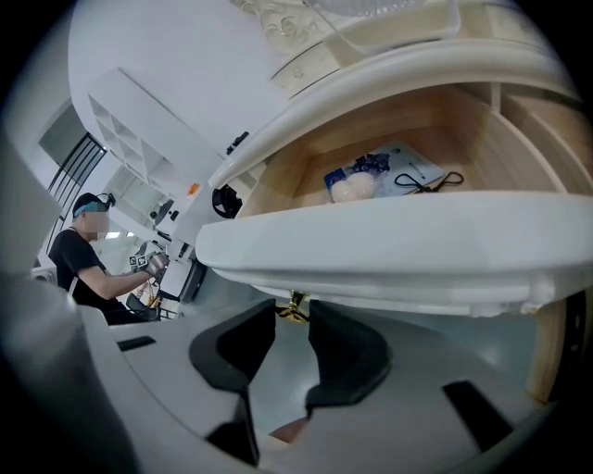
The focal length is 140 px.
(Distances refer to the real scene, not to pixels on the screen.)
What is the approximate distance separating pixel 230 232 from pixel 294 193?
0.19 meters

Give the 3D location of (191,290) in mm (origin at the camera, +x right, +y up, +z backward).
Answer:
(-1673, -910, -1882)

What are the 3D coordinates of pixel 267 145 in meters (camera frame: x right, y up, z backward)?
(-0.030, 0.098, -0.138)

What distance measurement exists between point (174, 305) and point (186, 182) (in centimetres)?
235.9

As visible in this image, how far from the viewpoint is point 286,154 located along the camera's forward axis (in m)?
0.26

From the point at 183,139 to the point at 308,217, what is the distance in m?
1.03

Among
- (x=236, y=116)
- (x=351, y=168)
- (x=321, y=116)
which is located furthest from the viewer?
(x=236, y=116)

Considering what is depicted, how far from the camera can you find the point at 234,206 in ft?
1.86

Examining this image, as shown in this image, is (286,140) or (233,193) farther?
(233,193)

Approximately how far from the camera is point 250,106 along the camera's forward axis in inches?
17.94

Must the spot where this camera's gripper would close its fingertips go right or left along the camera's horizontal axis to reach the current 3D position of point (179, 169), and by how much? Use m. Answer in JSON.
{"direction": "left", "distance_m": 0.664}

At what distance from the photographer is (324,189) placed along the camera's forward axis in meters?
0.23

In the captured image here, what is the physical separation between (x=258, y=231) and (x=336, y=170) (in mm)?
190

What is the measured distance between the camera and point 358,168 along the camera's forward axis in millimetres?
176

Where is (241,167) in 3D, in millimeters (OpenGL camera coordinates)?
(-78, 99, -187)

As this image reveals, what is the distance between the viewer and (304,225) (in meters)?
0.08

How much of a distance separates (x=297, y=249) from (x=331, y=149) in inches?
11.16

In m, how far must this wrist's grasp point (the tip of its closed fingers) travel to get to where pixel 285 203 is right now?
0.20

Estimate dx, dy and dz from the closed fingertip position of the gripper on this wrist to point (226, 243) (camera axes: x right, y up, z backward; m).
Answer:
(-0.052, 0.045, -0.008)

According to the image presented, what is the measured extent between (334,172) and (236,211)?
18.85 inches

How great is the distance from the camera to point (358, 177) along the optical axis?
0.464 ft

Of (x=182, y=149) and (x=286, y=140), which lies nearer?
(x=286, y=140)

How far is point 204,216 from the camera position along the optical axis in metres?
0.77

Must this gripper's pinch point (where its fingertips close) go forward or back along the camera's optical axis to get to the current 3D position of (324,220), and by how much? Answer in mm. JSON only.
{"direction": "back", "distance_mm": 28}

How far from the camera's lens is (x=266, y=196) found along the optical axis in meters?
0.24

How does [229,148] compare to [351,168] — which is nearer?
[351,168]

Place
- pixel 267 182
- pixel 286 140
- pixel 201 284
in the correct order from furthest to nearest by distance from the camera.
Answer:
pixel 201 284 → pixel 267 182 → pixel 286 140
